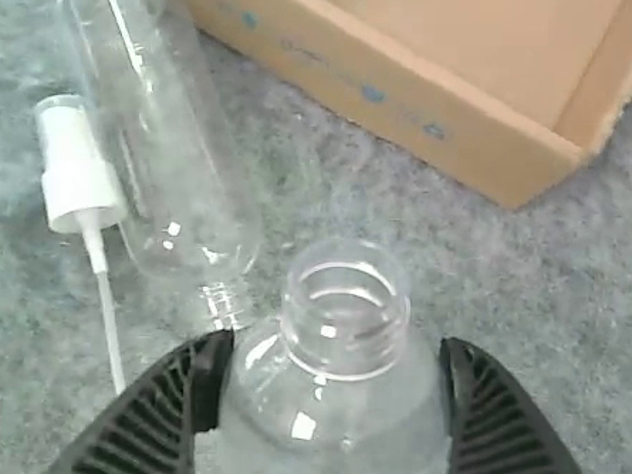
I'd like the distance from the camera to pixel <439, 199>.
0.238 meters

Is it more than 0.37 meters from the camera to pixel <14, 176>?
no

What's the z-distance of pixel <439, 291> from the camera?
0.227 meters

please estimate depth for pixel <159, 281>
0.226 meters

